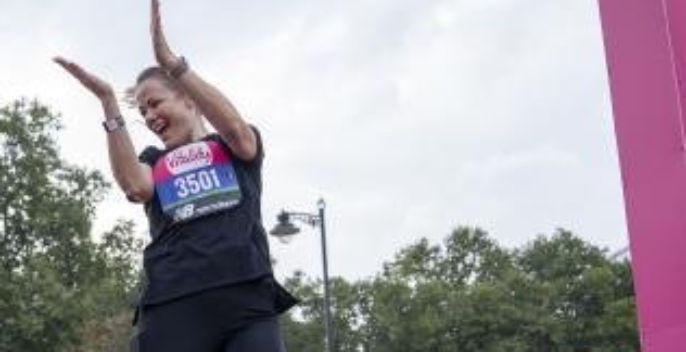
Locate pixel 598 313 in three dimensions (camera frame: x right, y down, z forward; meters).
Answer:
(10.49, 5.71, 55.23)

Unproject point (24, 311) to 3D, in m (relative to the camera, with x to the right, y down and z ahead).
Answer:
(-9.29, 4.01, 36.41)

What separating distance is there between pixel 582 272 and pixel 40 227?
26503mm

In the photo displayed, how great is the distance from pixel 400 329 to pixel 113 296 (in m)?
17.3

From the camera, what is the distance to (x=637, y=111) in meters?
7.80

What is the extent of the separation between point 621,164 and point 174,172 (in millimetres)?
4280

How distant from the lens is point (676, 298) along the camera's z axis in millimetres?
7344

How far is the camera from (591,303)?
55.4 m

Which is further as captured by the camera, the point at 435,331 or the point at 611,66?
the point at 435,331

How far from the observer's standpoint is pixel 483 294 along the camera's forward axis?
51.0 meters

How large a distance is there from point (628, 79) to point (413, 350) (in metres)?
44.4

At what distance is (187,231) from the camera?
4161mm

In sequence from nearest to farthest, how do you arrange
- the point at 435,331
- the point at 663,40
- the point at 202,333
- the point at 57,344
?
1. the point at 202,333
2. the point at 663,40
3. the point at 57,344
4. the point at 435,331

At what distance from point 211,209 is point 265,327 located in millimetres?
424

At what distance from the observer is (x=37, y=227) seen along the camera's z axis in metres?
38.3

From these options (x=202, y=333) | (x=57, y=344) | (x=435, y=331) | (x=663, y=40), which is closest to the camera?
(x=202, y=333)

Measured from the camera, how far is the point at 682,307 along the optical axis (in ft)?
23.8

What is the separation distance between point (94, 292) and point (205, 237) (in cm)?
3389

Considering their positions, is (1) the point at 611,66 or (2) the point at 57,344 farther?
(2) the point at 57,344

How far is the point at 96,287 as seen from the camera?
3788cm

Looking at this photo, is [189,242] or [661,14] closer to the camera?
[189,242]

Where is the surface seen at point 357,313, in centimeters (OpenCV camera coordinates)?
(52, 580, 5432)

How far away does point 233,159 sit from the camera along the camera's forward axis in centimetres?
427
